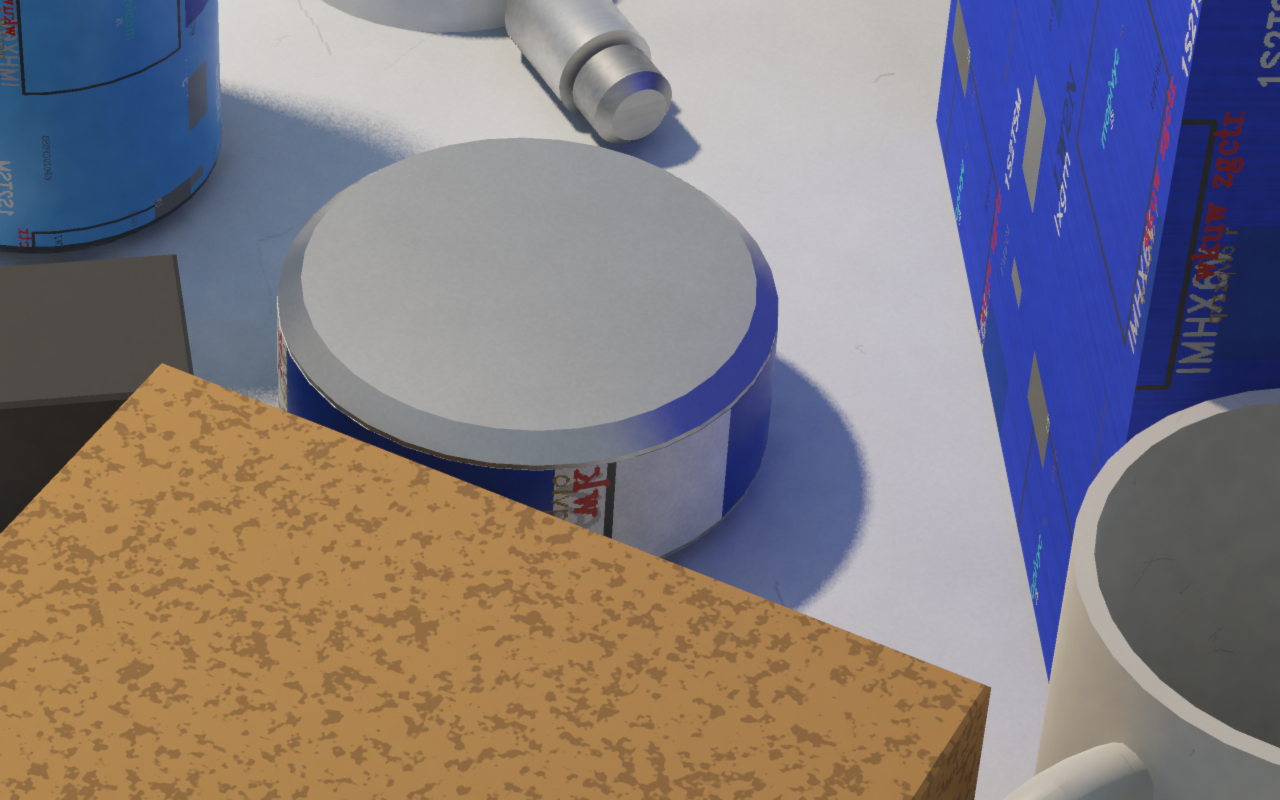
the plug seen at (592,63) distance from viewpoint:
76cm
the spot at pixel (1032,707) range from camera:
67cm
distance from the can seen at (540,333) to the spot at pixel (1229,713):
13cm
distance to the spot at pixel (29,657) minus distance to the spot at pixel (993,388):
-11cm
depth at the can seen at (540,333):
68cm
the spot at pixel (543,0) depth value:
78cm
